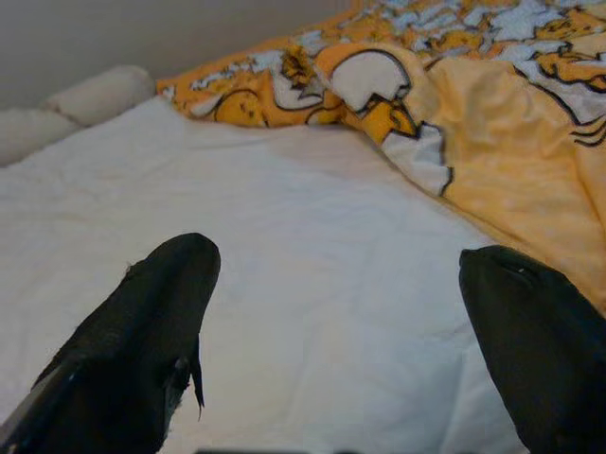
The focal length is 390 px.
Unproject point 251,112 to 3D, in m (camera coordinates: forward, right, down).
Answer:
(0.747, -0.104, -0.226)

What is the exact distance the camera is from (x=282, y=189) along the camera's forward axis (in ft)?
1.745

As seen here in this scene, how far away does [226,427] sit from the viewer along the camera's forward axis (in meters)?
0.296

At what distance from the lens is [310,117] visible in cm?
64.8

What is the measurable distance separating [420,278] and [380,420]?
0.422 ft

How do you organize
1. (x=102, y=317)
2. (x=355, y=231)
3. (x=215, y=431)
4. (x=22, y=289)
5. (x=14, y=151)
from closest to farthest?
(x=102, y=317) < (x=215, y=431) < (x=355, y=231) < (x=22, y=289) < (x=14, y=151)

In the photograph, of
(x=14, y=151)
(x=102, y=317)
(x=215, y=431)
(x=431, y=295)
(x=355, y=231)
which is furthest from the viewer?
(x=14, y=151)

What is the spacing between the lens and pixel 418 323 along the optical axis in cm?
32.7

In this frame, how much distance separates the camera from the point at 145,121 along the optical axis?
3.170 ft

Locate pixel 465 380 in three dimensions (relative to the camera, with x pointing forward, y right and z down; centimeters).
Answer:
(30.3, 12.5, 11.8)

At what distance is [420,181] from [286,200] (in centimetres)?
17.2

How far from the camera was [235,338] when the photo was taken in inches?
13.92

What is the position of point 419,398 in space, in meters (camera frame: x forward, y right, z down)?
(0.295, 0.087, 0.129)

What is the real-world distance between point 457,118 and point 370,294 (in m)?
0.233

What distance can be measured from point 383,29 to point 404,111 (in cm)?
59.5

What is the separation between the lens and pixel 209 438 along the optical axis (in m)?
0.292

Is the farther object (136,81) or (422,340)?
(136,81)

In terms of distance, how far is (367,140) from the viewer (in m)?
0.573

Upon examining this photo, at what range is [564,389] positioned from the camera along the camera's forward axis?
2.55 inches

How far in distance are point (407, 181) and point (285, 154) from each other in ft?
0.724

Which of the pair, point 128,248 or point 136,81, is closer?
point 128,248

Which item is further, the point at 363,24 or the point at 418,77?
the point at 363,24
